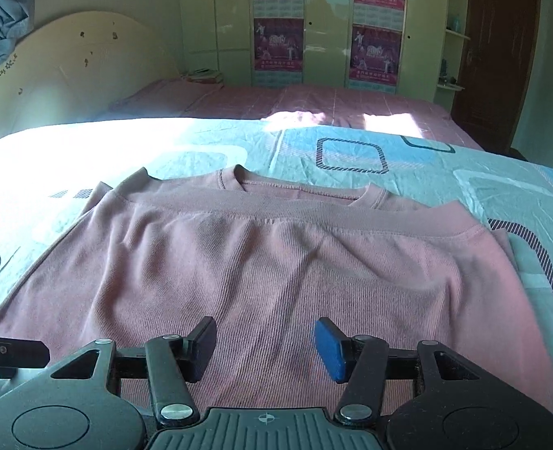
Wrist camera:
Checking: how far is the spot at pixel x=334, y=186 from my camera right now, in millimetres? 385
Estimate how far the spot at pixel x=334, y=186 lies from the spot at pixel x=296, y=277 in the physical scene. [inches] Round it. 7
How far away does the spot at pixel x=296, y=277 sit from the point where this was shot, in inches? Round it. 9
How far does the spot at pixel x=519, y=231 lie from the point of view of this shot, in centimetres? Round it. 31
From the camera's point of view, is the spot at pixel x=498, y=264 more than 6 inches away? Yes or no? yes
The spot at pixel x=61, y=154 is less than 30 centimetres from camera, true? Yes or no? no
